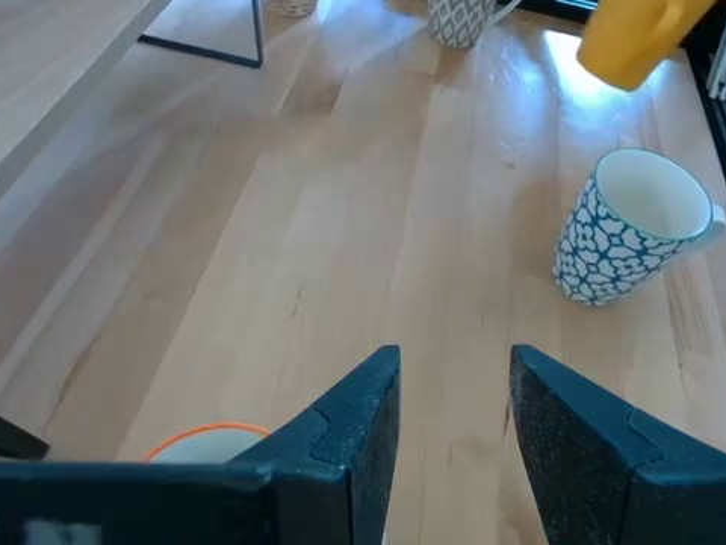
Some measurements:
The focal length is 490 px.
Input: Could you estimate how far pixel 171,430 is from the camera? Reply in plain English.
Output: 12.4 inches.
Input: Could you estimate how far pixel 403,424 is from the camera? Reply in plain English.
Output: 12.8 inches.
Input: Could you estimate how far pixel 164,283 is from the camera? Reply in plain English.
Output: 14.7 inches.
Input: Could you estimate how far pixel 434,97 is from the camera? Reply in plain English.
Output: 20.6 inches.
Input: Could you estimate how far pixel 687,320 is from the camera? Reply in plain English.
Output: 15.3 inches.
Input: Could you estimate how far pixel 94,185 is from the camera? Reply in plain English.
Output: 16.6 inches.
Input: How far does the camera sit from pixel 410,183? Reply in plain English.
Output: It's 17.7 inches away.
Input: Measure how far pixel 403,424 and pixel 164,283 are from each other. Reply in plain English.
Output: I'd say 8.0 inches.
